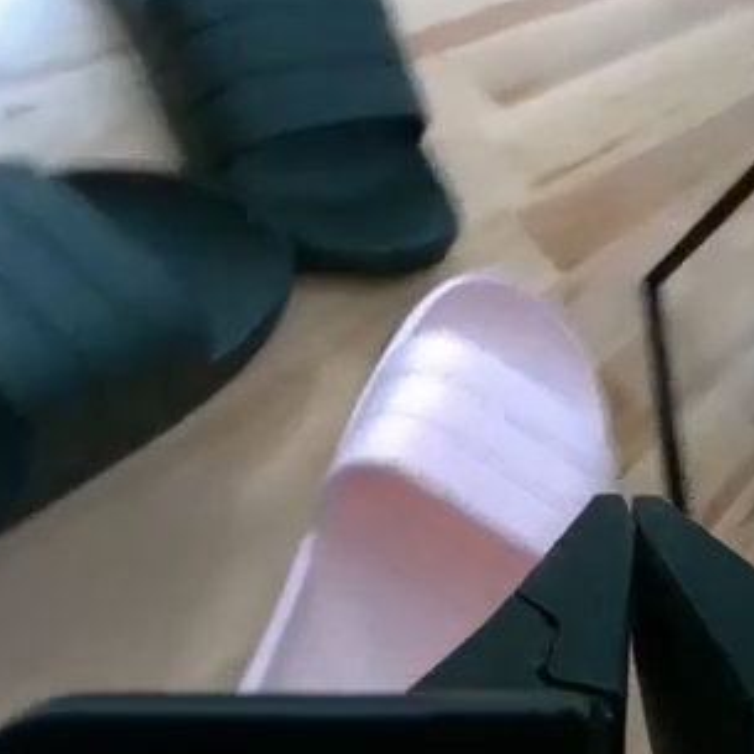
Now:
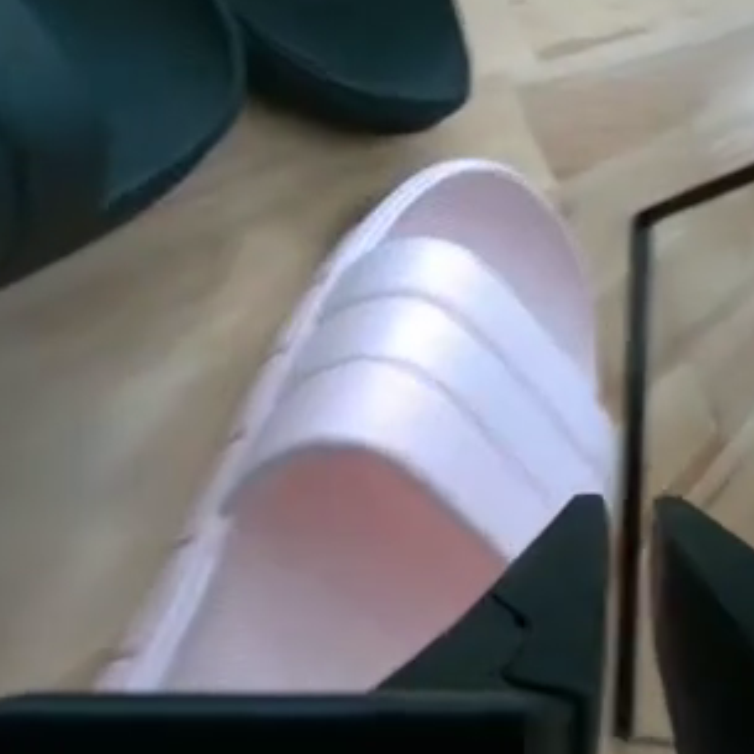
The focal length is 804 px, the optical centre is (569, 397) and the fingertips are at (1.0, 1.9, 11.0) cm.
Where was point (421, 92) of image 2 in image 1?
[418, 241]
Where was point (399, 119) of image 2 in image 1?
[411, 262]
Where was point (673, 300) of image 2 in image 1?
[695, 340]
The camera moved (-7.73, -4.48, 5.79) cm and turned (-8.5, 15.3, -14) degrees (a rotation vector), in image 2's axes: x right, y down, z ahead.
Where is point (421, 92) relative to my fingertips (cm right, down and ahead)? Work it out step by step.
Match in image 1: (418, 241)
Lens distortion: small
With the camera's turn undone = (418, 241) rotated by (8.5, -15.3, 14) degrees = (233, 28)
Parallax in x = 233 - 421 = -188 px
Pixels from centre = 233 - 569 = -336 px
Depth = (focal length * move right - pixels from centre * move ahead) / parallax = (804 * (-7.73) - (-336) * 5.79) / (-188) = (-6214.92 - (-1945.44)) / (-188) = -4269.48 / (-188) = 22.7 cm
Right of the camera = (x - centre x) * depth / focal length = (421 - 569) * 22.7 / 804 = -4.2 cm
Down from the camera = (y - centre y) * depth / focal length = (92 - 397) * 22.7 / 804 = -8.6 cm
From the fingertips = (right, down, depth) - fingertips = (-4.2, -8.6, 22.7) - (1.0, 1.9, 11.0) = (-5.2, -10.5, 11.7) cm
Between the fingers? no
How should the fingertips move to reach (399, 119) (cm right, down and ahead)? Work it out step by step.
Match in image 1: (411, 262)
Lens distortion: small
With the camera's turn undone = (411, 262) rotated by (8.5, -15.3, 14) degrees = (219, 49)
Parallax in x = 219 - 399 = -180 px
Pixels from centre = 219 - 569 = -350 px
Depth = (focal length * move right - pixels from centre * move ahead) / parallax = (804 * (-7.73) - (-350) * 5.79) / (-180) = (-6214.92 - (-2026.5)) / (-180) = -4188.42 / (-180) = 23.3 cm
Right of the camera = (x - centre x) * depth / focal length = (399 - 569) * 23.3 / 804 = -4.9 cm
Down from the camera = (y - centre y) * depth / focal length = (119 - 397) * 23.3 / 804 = -8.1 cm
From the fingertips = (right, down, depth) - fingertips = (-4.9, -8.1, 23.3) - (1.0, 1.9, 11.0) = (-5.9, -10.0, 12.3) cm
Between the fingers? no
